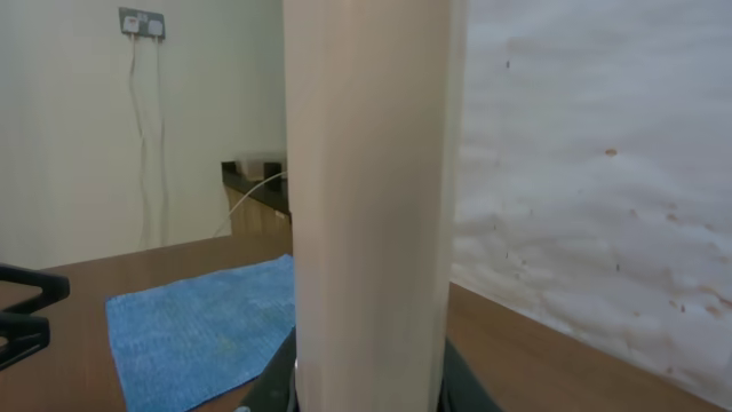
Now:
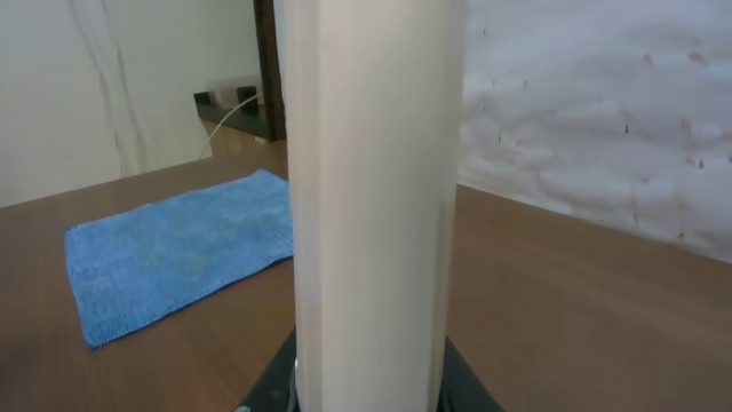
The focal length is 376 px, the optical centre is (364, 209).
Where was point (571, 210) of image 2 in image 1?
[570, 330]
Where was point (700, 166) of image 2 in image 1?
[682, 310]
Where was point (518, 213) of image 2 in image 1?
[521, 327]
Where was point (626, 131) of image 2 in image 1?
[617, 268]
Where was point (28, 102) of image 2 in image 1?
[74, 159]
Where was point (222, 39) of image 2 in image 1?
[255, 117]
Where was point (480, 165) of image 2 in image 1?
[488, 275]
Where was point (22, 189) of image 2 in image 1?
[48, 237]
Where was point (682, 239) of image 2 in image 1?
[670, 374]
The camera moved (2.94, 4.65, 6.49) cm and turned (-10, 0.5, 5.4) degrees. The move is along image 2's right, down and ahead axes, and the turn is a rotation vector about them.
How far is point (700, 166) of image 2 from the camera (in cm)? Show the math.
Same point in image 1: (682, 310)
Lens distortion: small
Without the rotation = (682, 310) rotated by (10, -0.5, -5.4) degrees = (674, 213)
Disparity in y = 213 - 166 = 47 px
Pixels from centre = 213 - 209 = 4 px
Depth = (focal length * move down - pixels from centre * move ahead) / disparity = (376 * 4.65 - 4 * 6.49) / 47 = (1748.4 - 25.96) / 47 = 1722.44 / 47 = 36.6 cm
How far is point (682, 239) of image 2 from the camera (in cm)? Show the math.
Same point in image 1: (670, 374)
Lens distortion: small
Without the rotation = (670, 374) rotated by (10, -0.5, -5.4) degrees = (659, 273)
Disparity in y = 273 - 239 = 34 px
Pixels from centre = 273 - 209 = 64 px
Depth = (focal length * move down - pixels from centre * move ahead) / disparity = (376 * 4.65 - 64 * 6.49) / 34 = (1748.4 - 415.36) / 34 = 1333.04 / 34 = 39.2 cm
